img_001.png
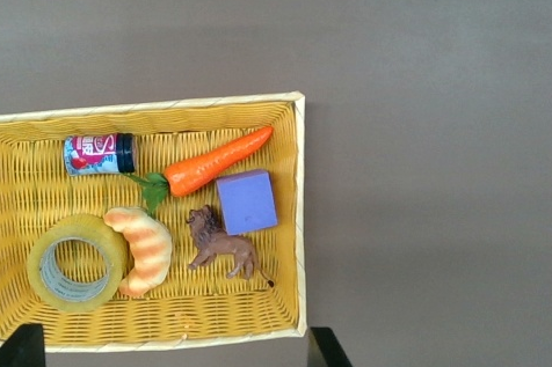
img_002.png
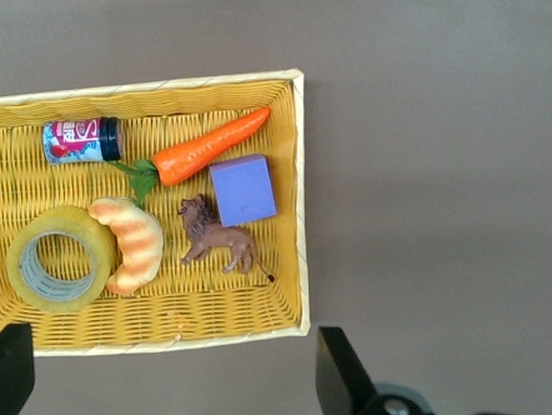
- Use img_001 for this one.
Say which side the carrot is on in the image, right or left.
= left
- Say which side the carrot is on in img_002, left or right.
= left
